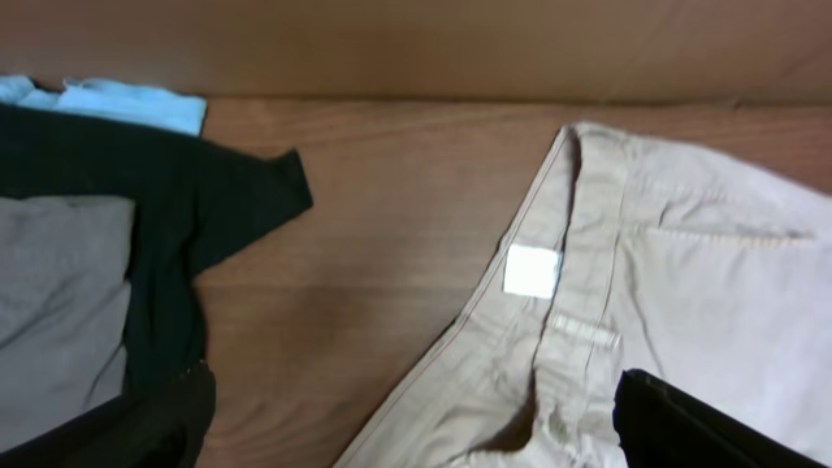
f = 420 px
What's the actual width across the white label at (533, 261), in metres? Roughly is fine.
0.04 m
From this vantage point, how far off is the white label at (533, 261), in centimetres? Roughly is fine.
35 cm
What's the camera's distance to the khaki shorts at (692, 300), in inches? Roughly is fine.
14 in
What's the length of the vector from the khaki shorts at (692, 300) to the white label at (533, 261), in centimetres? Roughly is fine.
13 cm
